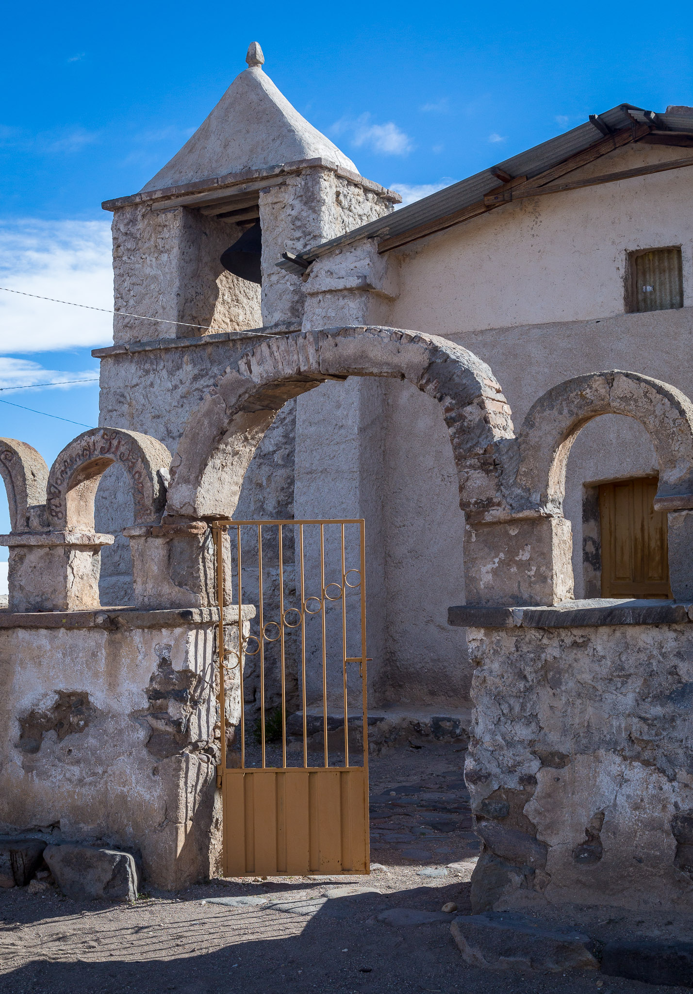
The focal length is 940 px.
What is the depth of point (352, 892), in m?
5.12
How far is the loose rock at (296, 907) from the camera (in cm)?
493.4
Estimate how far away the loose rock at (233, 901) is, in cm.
505.5
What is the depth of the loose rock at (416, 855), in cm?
580.1
